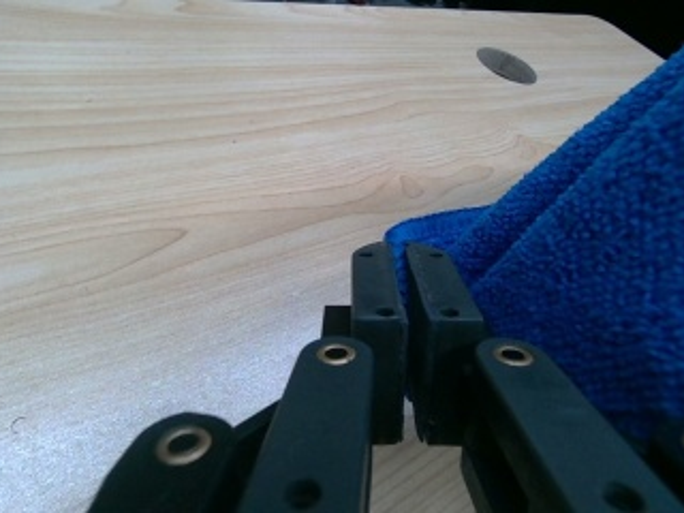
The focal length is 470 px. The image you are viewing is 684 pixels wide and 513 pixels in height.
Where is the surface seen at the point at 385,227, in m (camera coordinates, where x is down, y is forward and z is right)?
(-0.012, 0.198, 0.019)

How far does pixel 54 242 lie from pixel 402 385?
12.9 centimetres

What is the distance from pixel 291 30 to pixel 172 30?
73mm

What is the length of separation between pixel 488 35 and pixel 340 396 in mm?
393

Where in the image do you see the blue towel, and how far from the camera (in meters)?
(646,246), 0.094 meters

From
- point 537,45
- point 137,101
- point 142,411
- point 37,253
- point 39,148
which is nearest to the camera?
point 142,411

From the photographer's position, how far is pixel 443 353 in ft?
0.25

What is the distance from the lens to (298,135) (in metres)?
0.22

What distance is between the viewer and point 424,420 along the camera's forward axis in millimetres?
82

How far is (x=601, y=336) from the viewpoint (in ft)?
0.27

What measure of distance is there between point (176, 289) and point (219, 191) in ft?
0.16

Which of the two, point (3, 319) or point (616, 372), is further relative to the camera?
point (3, 319)

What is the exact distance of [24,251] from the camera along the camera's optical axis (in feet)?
0.48

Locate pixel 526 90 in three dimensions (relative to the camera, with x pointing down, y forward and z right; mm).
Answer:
(-118, 327, 132)

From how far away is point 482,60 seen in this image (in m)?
0.34

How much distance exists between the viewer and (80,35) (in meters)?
0.23

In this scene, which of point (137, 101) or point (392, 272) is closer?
point (392, 272)

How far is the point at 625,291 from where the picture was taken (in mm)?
96
